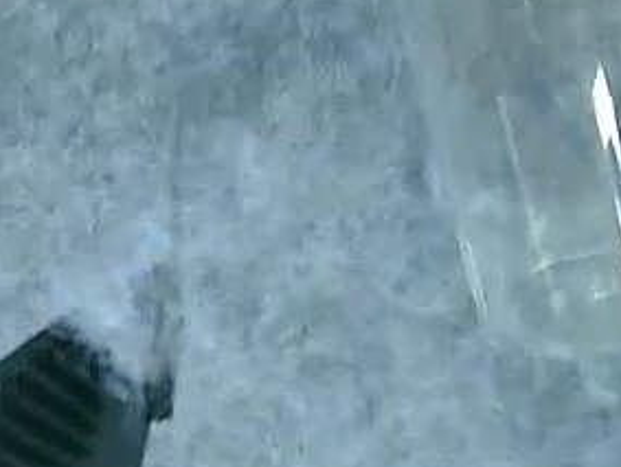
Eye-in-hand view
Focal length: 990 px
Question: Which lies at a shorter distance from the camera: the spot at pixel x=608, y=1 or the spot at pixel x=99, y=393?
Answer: the spot at pixel x=99, y=393

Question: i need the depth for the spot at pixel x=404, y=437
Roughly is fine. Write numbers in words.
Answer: eight inches

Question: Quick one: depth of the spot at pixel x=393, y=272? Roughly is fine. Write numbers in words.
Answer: eight inches

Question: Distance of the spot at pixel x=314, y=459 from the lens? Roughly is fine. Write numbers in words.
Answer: nine inches

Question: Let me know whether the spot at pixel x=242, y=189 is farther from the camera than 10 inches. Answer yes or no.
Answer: no

